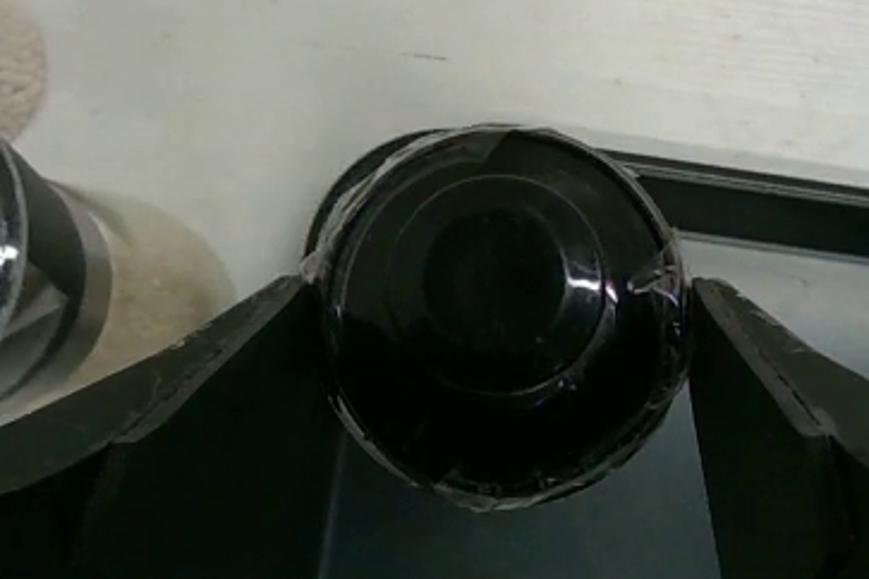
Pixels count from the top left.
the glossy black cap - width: 5.4 centimeters.
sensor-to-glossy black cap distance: 13.3 centimeters.
